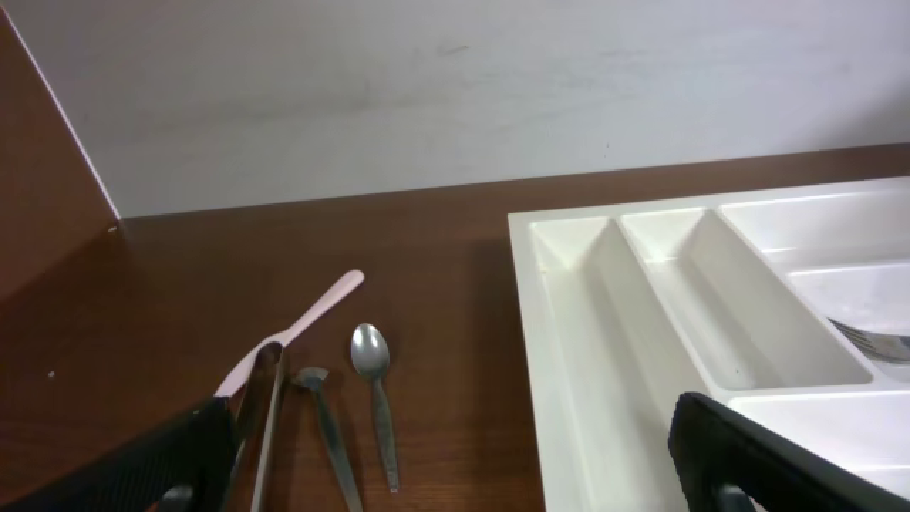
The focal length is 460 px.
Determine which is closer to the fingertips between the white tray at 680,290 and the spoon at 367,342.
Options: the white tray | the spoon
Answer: the spoon
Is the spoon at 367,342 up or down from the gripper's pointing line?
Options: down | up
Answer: down
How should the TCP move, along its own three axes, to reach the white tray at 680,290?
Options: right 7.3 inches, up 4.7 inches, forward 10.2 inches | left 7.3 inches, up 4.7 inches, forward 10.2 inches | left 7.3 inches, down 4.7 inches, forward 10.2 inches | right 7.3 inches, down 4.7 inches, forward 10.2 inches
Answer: right 7.3 inches, down 4.7 inches, forward 10.2 inches
